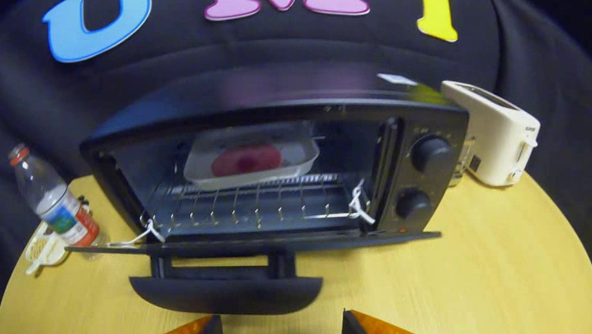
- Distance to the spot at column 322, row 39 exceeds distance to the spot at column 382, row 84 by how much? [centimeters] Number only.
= 30.1
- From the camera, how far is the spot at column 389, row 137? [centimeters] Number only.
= 20.5
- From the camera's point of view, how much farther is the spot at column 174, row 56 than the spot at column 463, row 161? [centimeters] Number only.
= 10.6
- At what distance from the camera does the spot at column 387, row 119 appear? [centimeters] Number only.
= 18.9
